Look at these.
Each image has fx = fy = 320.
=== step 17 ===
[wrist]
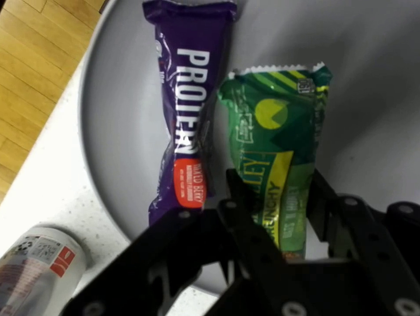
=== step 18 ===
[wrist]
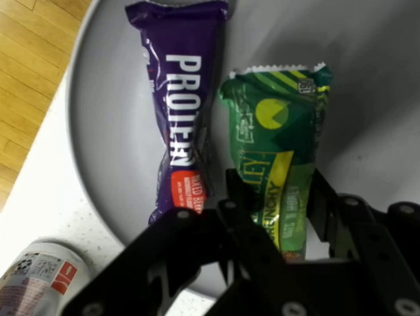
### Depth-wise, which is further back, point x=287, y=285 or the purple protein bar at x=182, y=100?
The purple protein bar at x=182, y=100 is the farther one.

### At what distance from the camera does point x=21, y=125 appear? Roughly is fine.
It's 46 inches away.

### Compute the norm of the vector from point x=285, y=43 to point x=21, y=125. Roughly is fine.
I get 49 inches.

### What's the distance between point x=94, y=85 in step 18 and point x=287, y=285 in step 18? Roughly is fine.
About 6 inches.

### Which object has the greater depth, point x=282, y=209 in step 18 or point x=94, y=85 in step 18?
Point x=94, y=85 in step 18 is farther.

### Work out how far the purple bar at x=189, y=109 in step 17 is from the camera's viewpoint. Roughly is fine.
7 inches from the camera.

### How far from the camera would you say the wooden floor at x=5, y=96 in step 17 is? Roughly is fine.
45 inches or so.

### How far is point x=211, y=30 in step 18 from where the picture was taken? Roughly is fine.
6 inches, roughly.

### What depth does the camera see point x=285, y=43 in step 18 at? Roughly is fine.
Around 7 inches.

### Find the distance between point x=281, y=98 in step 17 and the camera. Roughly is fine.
It's about 5 inches away.

